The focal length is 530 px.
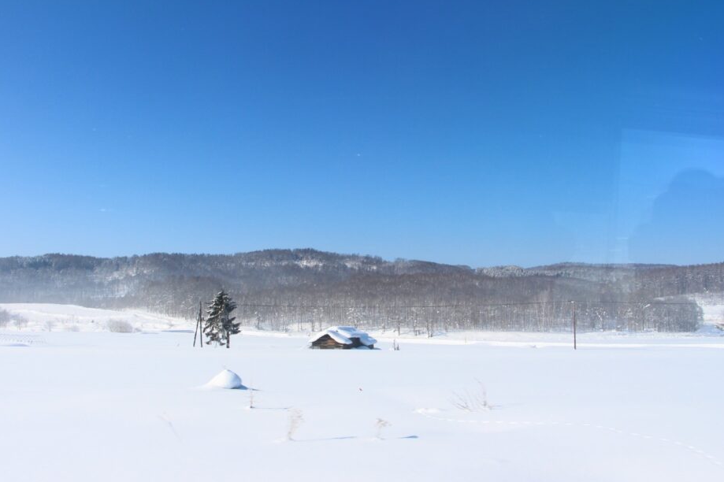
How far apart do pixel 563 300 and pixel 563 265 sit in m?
14.7

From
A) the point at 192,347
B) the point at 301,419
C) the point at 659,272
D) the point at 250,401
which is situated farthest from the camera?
the point at 659,272

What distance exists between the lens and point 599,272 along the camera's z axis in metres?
51.0

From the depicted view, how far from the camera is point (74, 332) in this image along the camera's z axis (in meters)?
58.5

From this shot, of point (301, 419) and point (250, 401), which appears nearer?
point (301, 419)

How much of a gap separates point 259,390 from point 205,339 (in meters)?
50.7

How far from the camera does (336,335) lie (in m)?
45.1

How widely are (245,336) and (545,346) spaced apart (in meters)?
38.4

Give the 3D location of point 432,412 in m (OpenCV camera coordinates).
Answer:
(1.09, 2.68, 8.31)

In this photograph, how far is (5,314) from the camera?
68687 mm

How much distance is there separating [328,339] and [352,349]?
10.6 ft

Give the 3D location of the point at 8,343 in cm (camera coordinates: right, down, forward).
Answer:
(-2252, 655, 3331)

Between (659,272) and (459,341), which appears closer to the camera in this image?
(459,341)

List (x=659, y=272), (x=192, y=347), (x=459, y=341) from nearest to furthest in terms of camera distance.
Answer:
1. (x=192, y=347)
2. (x=459, y=341)
3. (x=659, y=272)

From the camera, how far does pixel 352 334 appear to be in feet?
152

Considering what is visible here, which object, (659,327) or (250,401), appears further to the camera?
(659,327)

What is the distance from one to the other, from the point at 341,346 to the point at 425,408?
117 ft

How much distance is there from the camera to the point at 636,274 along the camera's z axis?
60547 millimetres

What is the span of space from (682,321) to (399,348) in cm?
5494

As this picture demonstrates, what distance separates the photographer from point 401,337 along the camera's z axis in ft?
244

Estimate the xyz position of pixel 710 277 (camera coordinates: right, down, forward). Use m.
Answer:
(50.69, 5.37, 78.55)

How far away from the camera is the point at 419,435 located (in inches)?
243

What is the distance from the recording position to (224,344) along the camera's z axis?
44.9 metres
